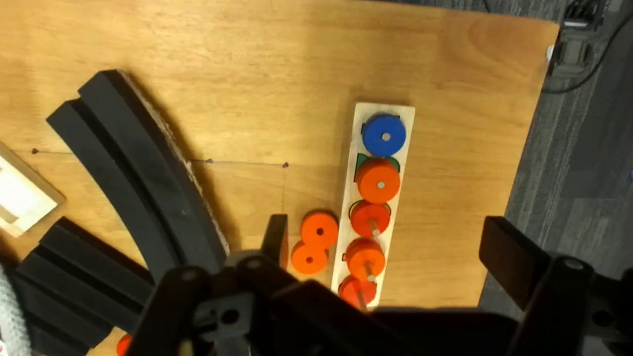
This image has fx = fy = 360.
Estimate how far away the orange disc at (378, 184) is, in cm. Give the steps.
Real span ≈ 3.9 cm
Endpoints: (378, 158), (378, 203)
Span in pixels = 203 − 158 = 45 px
Distance = focal length × real span / span in pixels = 360 × 3.9 / 45 = 31.2 cm
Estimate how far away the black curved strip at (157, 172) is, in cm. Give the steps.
Real span ≈ 3.4 cm
Endpoints: (142, 182), (180, 158)
Span in pixels = √((180 − 142)² + (182 − 158)²) = 45 px
Distance = focal length × real span / span in pixels = 360 × 3.4 / 45 = 27.2 cm
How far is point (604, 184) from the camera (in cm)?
142.6
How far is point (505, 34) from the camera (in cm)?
31.3
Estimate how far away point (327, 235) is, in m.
0.349
